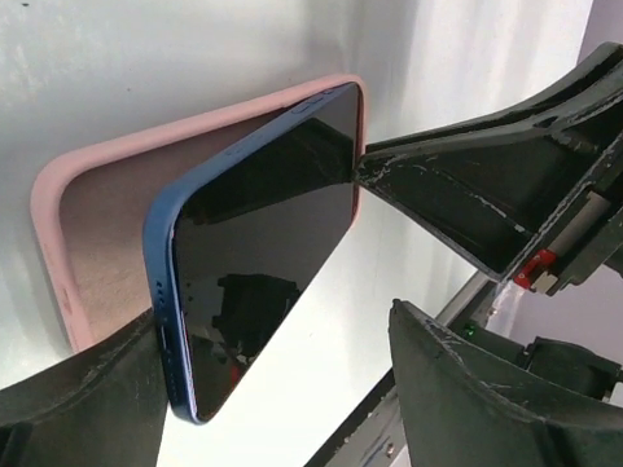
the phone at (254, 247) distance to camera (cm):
15.6
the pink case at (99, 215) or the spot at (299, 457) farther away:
spot at (299, 457)
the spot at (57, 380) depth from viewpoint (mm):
82
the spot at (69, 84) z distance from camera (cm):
12.5
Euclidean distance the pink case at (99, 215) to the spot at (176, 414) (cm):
6.0
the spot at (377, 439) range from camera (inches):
17.0
